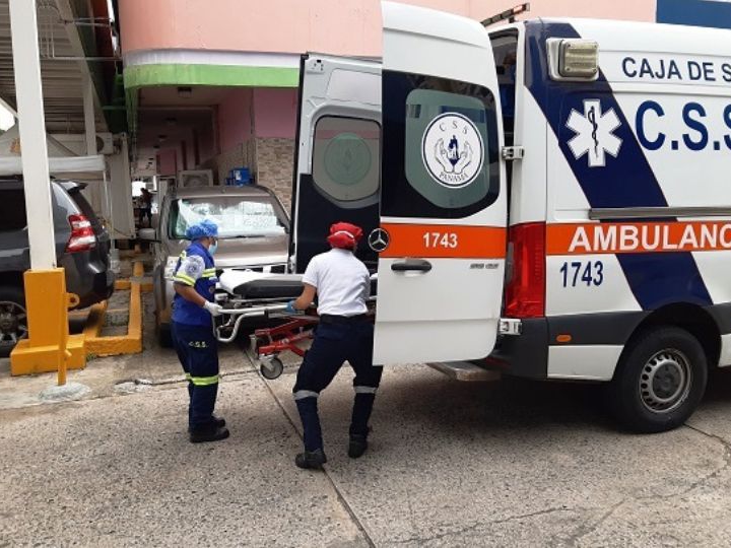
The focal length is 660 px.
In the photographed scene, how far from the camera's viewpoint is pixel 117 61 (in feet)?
45.3

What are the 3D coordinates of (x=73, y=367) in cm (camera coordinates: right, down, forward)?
(-281, 90, 629)

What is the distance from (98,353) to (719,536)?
5.66 m

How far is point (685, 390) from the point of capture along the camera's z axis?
14.9 feet

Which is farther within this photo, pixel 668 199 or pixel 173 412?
pixel 173 412

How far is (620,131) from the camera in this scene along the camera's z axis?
13.3 feet

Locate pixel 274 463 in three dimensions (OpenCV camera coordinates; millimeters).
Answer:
(-574, 1193, 4155)

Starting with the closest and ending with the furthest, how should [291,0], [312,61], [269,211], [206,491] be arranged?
[206,491] → [312,61] → [269,211] → [291,0]

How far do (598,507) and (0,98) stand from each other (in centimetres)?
2066

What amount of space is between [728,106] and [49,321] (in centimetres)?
593

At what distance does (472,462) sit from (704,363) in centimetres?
176

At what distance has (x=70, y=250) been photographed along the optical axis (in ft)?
22.6

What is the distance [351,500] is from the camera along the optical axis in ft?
12.1

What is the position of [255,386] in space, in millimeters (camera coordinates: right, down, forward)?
(-966, 983, 5771)

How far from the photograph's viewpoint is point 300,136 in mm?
4954

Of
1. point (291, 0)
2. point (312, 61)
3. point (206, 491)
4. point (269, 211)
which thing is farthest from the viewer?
point (291, 0)

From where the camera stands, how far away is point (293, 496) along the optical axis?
372cm

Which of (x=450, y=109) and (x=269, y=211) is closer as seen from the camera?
(x=450, y=109)

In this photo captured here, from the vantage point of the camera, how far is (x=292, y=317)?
14.4 feet

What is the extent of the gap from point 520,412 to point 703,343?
1.36 meters

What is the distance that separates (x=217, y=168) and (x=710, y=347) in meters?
13.2

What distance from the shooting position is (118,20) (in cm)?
1203

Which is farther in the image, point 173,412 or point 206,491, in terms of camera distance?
point 173,412
